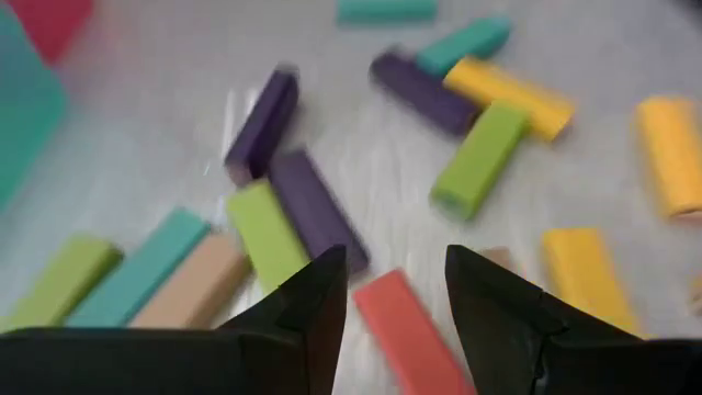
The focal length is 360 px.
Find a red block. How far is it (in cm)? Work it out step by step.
Location: (411, 330)
Opposite edges: (386, 357), (436, 330)
Span in the image = √((436 − 386)² + (357 − 330)²) = 57 px
Real span ≈ 2.3 cm
Depth = focal length × real span / span in the image = 360 × 2.3 / 57 = 14.5 cm
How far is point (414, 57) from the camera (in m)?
0.234
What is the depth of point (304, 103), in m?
0.235
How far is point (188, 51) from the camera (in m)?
0.268
